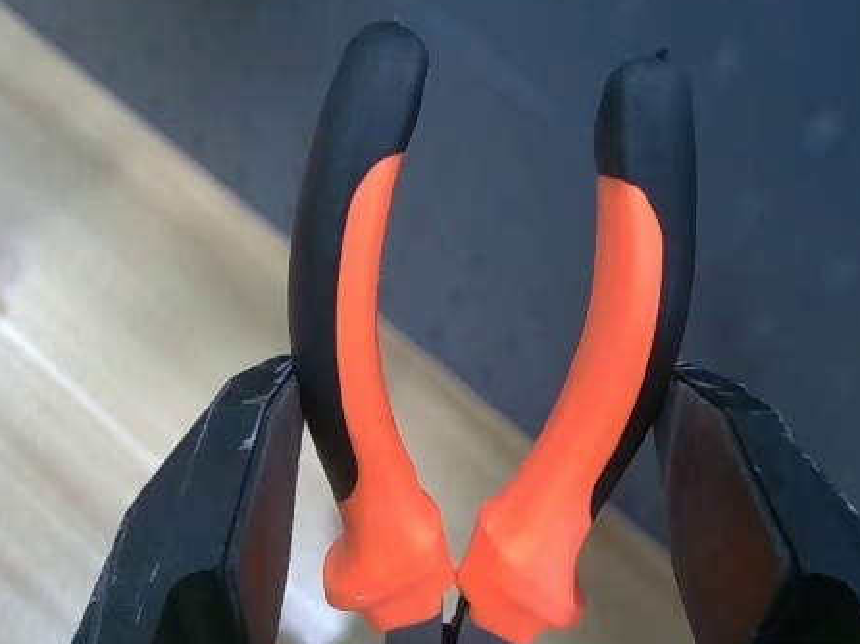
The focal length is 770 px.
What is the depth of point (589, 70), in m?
0.178
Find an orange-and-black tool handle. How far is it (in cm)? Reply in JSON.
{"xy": [516, 571], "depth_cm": 11.3}
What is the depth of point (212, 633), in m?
0.082
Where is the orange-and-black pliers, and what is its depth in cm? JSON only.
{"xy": [389, 571], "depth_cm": 11.4}
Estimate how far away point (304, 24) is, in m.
0.223
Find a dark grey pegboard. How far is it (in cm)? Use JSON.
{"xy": [834, 14], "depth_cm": 14.2}
